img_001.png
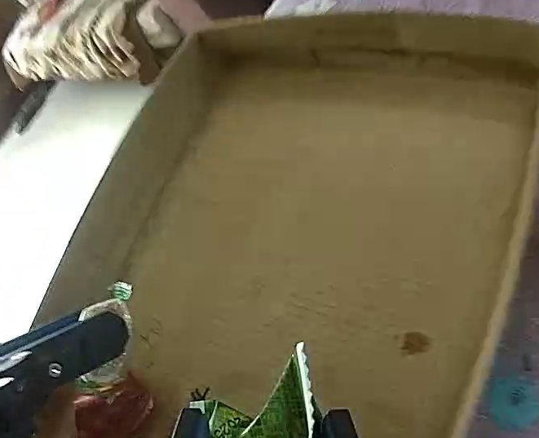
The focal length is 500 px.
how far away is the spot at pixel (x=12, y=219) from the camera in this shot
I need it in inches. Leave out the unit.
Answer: 78.6
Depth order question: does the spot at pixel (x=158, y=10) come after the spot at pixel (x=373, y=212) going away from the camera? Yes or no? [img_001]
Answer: yes
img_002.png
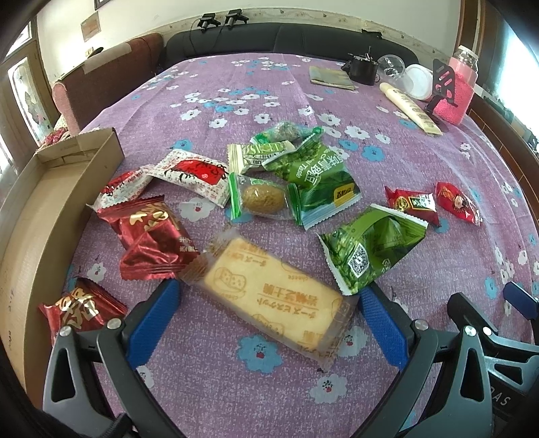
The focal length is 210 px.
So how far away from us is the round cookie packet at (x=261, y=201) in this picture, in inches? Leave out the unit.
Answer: 4.9
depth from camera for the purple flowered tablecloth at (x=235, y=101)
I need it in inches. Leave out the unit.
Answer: 9.2
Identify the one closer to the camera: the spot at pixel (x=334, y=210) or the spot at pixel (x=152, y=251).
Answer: spot at pixel (x=152, y=251)
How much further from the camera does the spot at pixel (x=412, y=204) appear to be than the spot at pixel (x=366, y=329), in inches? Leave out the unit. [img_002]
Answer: 1.1
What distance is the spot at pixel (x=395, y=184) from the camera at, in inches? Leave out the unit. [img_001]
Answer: 8.5
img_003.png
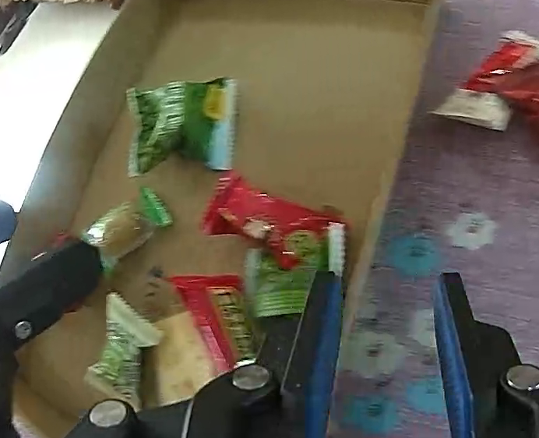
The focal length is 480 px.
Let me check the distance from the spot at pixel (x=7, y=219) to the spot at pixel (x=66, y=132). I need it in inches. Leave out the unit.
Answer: 4.7
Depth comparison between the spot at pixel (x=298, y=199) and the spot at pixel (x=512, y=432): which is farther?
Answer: spot at pixel (x=298, y=199)
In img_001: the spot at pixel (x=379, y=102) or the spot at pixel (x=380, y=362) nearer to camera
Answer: spot at pixel (x=380, y=362)
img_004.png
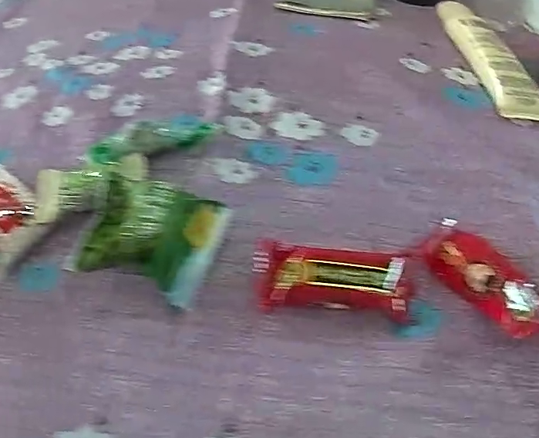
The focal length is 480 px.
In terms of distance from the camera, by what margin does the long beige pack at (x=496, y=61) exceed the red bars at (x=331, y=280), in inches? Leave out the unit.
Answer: 4.8
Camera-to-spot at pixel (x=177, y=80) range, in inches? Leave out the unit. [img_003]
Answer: 11.5
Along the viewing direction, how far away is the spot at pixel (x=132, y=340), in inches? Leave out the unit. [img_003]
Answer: 8.5
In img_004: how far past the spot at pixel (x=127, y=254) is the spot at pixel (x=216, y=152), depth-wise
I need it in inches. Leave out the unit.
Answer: 2.5
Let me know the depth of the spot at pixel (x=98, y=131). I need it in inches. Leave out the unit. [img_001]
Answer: 76.5
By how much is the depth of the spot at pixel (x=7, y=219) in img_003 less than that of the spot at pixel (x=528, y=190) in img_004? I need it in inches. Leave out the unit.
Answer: 2.5
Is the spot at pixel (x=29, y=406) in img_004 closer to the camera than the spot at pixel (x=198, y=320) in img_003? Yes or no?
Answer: yes
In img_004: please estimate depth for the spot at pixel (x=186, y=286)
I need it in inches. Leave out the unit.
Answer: 7.5
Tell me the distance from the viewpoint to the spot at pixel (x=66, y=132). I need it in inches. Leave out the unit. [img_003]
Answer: 11.0
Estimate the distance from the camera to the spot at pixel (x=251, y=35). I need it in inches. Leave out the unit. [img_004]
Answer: 13.2
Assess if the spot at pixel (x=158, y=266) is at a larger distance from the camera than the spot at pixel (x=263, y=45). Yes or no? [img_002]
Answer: no
